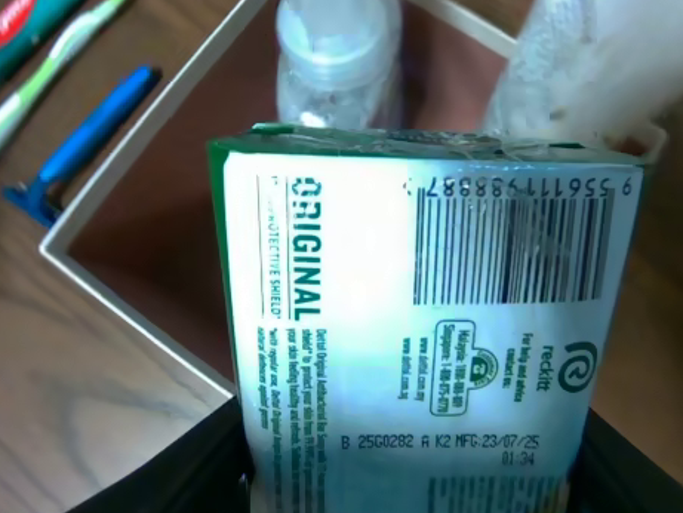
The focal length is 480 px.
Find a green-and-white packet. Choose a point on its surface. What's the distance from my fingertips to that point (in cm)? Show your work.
Where the fingertips would meet: pixel (402, 428), depth ≈ 9.5 cm
Green-and-white packet: pixel (422, 283), depth ≈ 6.2 cm
Ahead = object depth - fingertip depth = 6.2 - 9.5 = -3.3 cm
Right of the fingertips ≈ 0.3 cm
Down from the fingertips ≈ -3.1 cm
Distance = sqrt(ahead^2 + right^2 + down^2) = sqrt((-3.3)^2 + 0.3^2 + (-3.1)^2) = 4.5 cm
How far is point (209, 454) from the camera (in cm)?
6.8
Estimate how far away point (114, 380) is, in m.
0.272
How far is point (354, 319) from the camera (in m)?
0.063
